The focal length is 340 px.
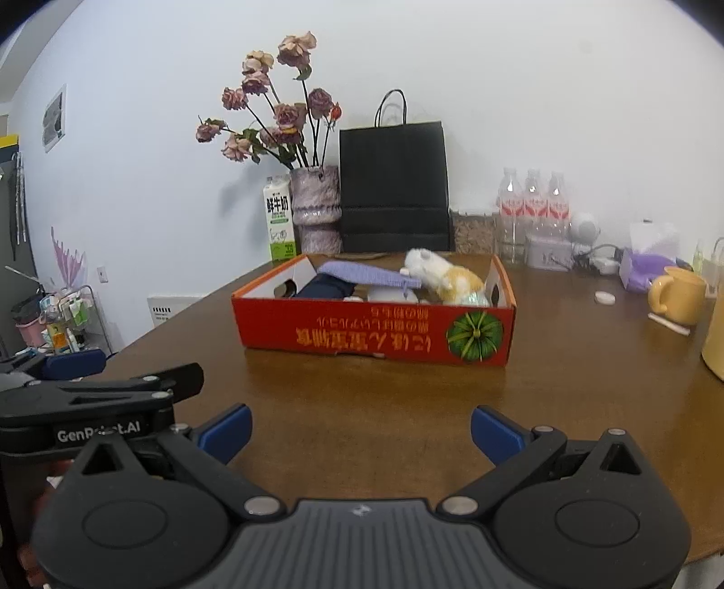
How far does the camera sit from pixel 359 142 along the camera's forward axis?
2.326 feet

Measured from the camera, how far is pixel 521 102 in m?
0.63

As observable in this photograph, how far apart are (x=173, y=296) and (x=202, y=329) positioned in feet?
2.92

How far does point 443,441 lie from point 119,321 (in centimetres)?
177.6

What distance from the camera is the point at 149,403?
0.381ft

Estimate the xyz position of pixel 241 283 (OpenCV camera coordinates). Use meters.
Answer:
(-0.269, -0.096, 0.711)

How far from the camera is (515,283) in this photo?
1.915 ft

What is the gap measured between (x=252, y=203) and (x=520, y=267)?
2.587 feet

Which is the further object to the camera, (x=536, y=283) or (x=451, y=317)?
(x=536, y=283)

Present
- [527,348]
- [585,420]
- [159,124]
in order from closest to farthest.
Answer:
1. [585,420]
2. [527,348]
3. [159,124]

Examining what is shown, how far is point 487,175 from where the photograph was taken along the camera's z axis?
743 millimetres

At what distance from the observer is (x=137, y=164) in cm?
100.6

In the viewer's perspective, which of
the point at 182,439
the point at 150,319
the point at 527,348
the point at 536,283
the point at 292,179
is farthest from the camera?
the point at 150,319

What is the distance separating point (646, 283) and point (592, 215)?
25.1 centimetres

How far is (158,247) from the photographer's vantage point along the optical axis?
3.744 ft

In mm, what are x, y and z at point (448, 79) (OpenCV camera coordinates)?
(213, -622, 657)

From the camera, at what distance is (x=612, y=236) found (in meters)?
0.69

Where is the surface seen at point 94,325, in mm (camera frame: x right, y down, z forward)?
(-1549, -12, 1488)

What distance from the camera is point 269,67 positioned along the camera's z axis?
23.11 inches

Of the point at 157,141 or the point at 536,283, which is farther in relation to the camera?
the point at 157,141

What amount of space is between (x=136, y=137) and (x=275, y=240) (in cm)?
84.6

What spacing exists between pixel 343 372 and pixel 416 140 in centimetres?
57.3

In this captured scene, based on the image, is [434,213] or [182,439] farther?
[434,213]
